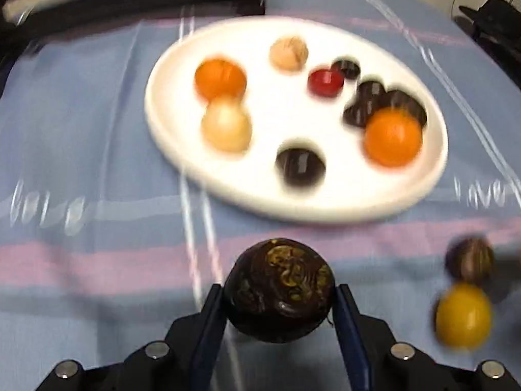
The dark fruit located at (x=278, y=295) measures 4.0 centimeters across.
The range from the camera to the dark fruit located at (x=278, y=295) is 10.7 centimeters.
